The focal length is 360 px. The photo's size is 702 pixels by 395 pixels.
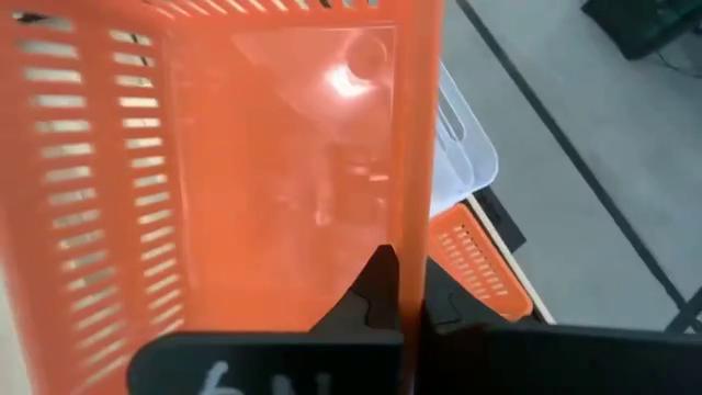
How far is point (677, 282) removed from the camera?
5.573 feet

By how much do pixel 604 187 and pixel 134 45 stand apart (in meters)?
2.10

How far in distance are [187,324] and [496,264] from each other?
0.847ft

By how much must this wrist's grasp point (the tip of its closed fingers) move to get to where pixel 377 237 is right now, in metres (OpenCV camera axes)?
(0.002, 0.003, 0.088)

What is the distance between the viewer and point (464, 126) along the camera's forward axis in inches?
11.11

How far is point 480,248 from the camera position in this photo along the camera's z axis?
327 millimetres

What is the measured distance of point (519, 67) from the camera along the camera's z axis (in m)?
1.88

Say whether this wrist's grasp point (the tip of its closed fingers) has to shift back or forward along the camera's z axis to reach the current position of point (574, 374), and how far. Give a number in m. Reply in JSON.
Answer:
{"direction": "back", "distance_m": 0.074}

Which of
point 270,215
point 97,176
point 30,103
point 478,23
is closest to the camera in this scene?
point 30,103

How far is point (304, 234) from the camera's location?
0.20m

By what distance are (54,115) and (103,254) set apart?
0.216 feet

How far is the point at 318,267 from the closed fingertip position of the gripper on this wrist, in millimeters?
103

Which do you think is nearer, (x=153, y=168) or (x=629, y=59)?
(x=153, y=168)

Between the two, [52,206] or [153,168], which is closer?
[52,206]

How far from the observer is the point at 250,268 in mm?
213

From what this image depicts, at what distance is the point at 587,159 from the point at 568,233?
463mm

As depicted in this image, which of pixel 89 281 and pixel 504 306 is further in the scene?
pixel 504 306

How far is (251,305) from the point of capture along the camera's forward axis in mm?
216

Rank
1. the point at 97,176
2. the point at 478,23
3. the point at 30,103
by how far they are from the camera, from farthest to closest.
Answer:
1. the point at 478,23
2. the point at 97,176
3. the point at 30,103

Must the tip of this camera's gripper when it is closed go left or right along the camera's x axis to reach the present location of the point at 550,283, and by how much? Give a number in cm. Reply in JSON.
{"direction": "right", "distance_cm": 80.5}

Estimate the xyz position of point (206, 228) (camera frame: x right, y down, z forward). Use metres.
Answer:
(-0.090, 0.018, 0.214)

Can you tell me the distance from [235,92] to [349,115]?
0.07 metres

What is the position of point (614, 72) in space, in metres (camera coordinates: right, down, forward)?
(1.567, -0.756, 2.116)

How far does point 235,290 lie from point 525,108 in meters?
1.91

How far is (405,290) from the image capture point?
72 millimetres

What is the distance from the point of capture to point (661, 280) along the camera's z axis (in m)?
1.67

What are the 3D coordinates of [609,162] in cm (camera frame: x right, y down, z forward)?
(133.5, -18.6, 184.3)
